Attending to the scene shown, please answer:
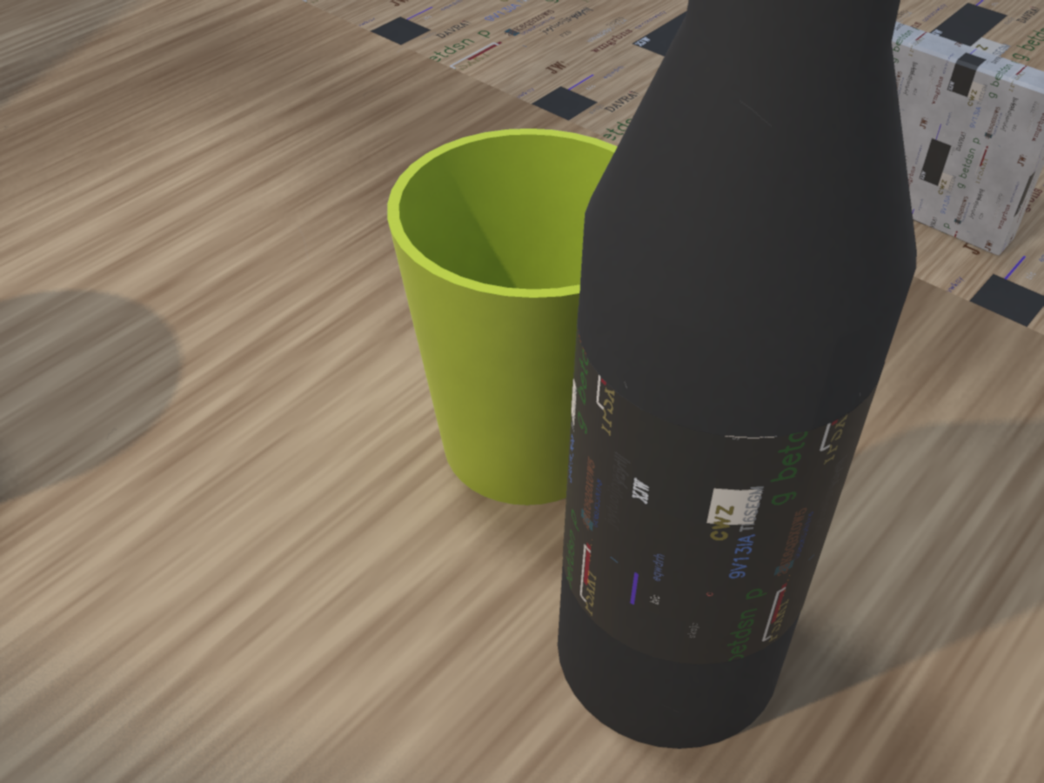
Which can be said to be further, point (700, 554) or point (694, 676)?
point (694, 676)

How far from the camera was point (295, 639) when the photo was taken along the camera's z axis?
297 mm

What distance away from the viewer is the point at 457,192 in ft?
1.026

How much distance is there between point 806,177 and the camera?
16.7cm

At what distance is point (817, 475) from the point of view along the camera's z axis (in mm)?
208

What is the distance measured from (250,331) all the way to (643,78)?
1.653 metres

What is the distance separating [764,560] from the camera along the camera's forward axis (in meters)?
0.222

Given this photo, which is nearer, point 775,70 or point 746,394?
point 775,70

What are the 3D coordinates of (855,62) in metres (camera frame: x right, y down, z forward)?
(0.049, -0.048, 0.161)

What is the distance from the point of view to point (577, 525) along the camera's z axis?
0.797 feet

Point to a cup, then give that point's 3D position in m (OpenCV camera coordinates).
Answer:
(494, 333), at (-0.007, -0.014, 0.271)

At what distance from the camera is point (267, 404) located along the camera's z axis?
1.181 ft

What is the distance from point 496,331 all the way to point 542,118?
0.799 ft

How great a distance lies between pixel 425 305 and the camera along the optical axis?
27.9 centimetres

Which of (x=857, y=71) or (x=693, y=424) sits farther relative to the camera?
(x=693, y=424)

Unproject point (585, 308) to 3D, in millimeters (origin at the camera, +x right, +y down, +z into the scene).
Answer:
(12, -15, 204)

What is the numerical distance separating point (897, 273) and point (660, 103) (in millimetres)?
49

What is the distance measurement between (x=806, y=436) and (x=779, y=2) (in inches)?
3.05
